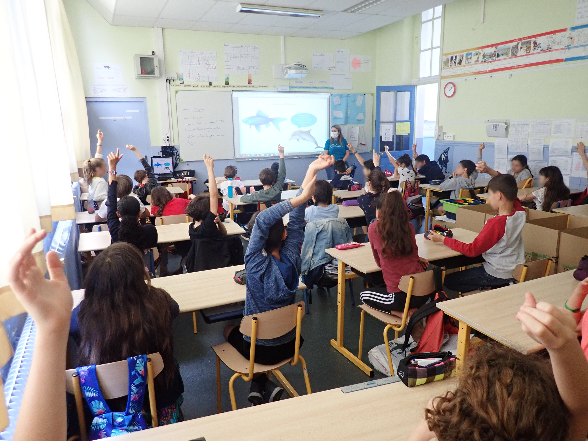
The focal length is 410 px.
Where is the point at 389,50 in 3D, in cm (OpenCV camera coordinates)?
(211, -375, 905)

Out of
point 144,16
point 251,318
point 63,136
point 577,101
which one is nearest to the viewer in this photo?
point 251,318

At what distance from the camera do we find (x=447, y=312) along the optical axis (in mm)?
2023

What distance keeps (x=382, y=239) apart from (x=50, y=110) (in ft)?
8.60

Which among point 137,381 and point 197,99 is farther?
point 197,99

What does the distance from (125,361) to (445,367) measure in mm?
1168

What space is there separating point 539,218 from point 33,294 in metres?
4.58

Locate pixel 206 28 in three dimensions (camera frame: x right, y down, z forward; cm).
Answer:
(-164, -360, 766)

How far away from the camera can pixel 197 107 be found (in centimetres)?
798

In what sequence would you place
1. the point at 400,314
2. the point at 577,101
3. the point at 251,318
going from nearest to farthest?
the point at 251,318 → the point at 400,314 → the point at 577,101

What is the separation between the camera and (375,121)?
9.22 m

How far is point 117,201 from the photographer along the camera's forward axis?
3334mm

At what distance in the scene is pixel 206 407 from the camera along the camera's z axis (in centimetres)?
245

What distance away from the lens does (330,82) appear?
911 cm

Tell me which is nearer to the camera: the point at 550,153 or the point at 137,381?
the point at 137,381

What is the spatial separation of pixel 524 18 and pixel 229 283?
6.31m

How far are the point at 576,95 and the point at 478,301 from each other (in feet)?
16.8

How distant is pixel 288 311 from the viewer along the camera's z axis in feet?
6.64

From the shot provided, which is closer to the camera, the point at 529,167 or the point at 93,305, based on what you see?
the point at 93,305

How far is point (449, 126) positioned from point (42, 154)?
279 inches

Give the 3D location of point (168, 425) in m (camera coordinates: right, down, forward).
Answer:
(-0.40, 0.65, 1.29)

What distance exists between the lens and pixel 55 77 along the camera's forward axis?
14.3 feet

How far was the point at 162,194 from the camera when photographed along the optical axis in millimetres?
4469
